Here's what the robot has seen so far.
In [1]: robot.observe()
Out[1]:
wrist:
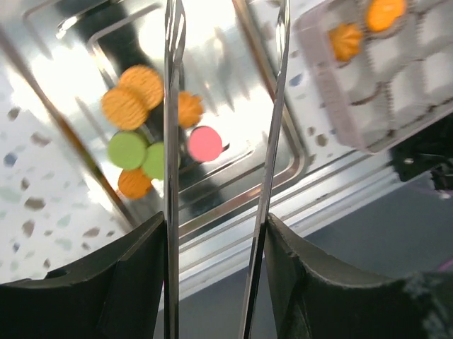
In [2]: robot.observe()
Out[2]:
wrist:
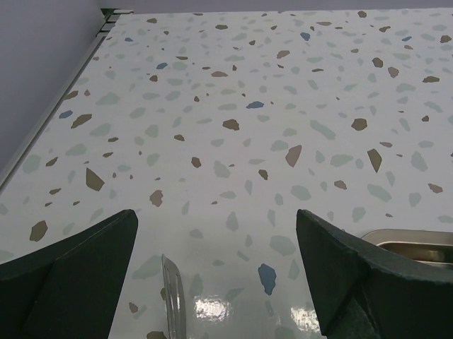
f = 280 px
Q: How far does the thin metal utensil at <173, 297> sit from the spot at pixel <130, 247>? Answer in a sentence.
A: The actual distance between the spot at pixel <130, 247> and the thin metal utensil at <173, 297> is close to 7.8 centimetres.
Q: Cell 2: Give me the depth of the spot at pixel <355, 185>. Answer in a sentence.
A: The distance from the camera to the spot at pixel <355, 185> is 23.8 centimetres.
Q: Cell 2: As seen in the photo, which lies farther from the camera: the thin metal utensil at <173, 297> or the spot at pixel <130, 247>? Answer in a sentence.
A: Seen from the camera, of the thin metal utensil at <173, 297> and the spot at pixel <130, 247> the further one is the thin metal utensil at <173, 297>.
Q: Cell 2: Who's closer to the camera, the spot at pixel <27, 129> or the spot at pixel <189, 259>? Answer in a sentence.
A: In the comparison between the spot at pixel <27, 129> and the spot at pixel <189, 259>, the closer to the camera is the spot at pixel <189, 259>.
